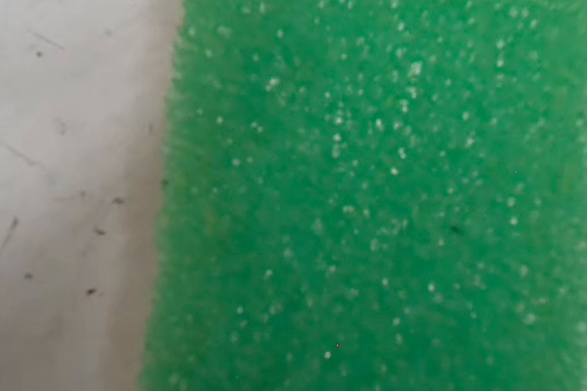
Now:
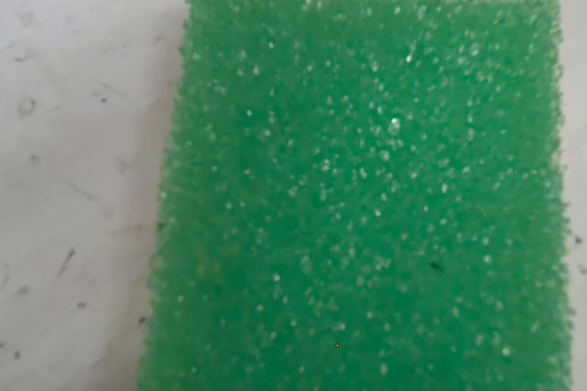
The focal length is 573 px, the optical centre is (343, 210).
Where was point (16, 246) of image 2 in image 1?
out of view
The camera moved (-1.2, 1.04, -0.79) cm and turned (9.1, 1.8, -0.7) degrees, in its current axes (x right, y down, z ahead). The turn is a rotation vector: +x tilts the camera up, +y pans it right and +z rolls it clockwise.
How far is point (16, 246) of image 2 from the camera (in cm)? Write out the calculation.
Same point in image 1: out of view, so can't triangulate
Estimated depth ≈ 11.2 cm
